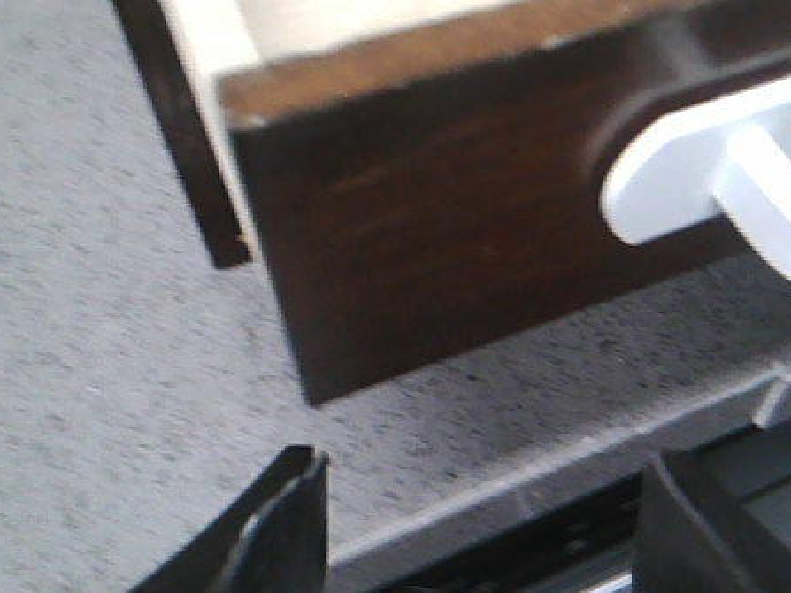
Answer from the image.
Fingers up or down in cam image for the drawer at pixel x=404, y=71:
up
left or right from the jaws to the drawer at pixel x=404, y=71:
left
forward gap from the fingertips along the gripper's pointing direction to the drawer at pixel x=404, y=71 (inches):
0.5
